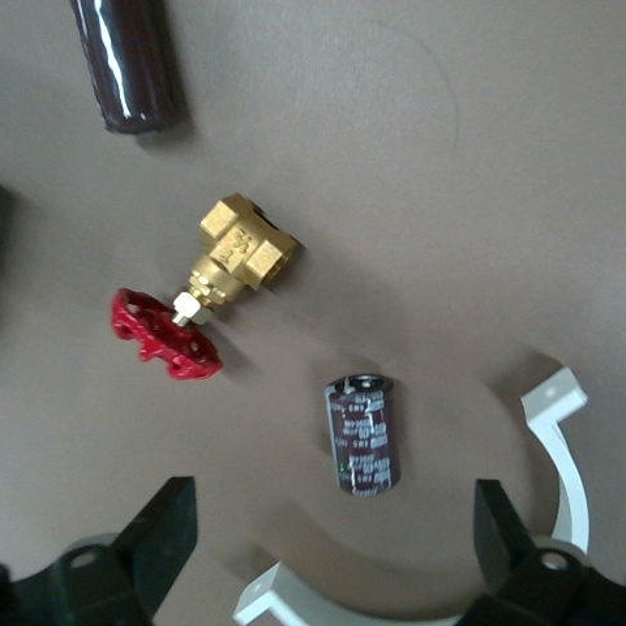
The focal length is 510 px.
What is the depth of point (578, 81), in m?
0.195
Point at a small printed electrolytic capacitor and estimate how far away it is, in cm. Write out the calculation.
Position in the image: (364, 434)
Opposite edges: (357, 374), (366, 495)
Apparent size = sqrt((366 - 357)^2 + (495 - 374)^2) = 121 px
Real size: about 5.3 cm
Depth = focal length * real size / apparent size = 510 * 5.3 / 121 = 22.3 cm
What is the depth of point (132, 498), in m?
0.270
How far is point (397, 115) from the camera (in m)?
0.207
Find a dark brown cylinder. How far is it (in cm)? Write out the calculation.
Position in the image: (128, 64)
Opposite edges: (90, 72), (163, 53)
Apparent size = sqrt((163 - 90)^2 + (72 - 53)^2) = 75 px
Real size: about 3.0 cm
Depth = focal length * real size / apparent size = 510 * 3.0 / 75 = 20.4 cm
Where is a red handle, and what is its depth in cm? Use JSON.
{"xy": [172, 338], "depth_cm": 20.6}
